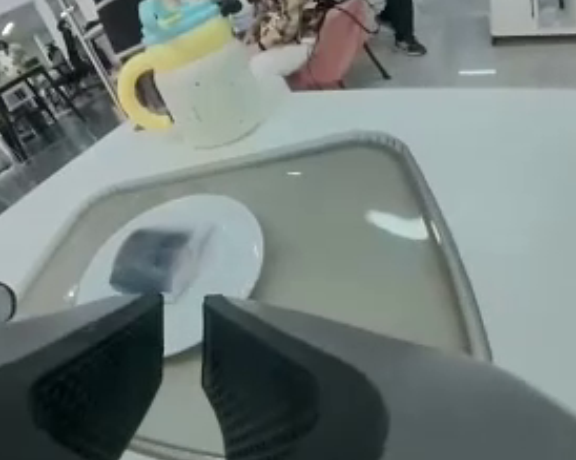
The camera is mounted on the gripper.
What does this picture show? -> It shows an open gripper above a tray on a white table, with a plate carrying a small item and a colourful mug nearby.
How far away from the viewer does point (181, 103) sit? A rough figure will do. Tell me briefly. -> Somewhere near 33 cm.
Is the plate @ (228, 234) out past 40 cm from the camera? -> no
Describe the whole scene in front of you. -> A white table holds a grey-beige tray with a white plate on it, and a small dark and clear item rests on the plate. A pale mug with a yellow handle and a blue and yellow top stands behind the tray. In the background there is a room with a grey floor, furniture and people partly in view.
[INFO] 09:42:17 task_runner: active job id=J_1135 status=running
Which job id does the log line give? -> The job id is J_1135.
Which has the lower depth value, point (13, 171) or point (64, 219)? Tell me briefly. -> Point (64, 219) is nearer the lens.
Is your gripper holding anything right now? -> No, nothing.
